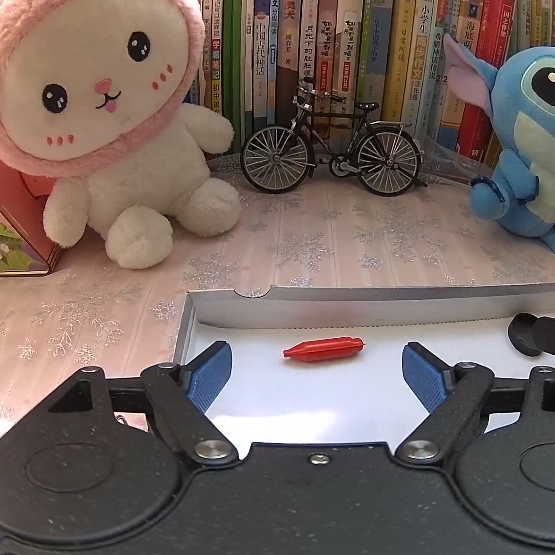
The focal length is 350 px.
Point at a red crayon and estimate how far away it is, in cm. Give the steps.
Pixel: (338, 346)
Endpoints: (283, 354), (364, 344)
Size in pixels = √((364 - 283)² + (354 - 344)²) = 82 px
True size ≈ 4.6 cm
Depth = focal length · true size / size in pixels = 350 · 4.6 / 82 = 19.6 cm
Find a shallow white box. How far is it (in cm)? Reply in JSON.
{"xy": [280, 400], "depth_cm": 17.7}
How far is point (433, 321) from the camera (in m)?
0.220
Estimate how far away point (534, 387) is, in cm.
7.9
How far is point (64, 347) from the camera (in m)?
0.184
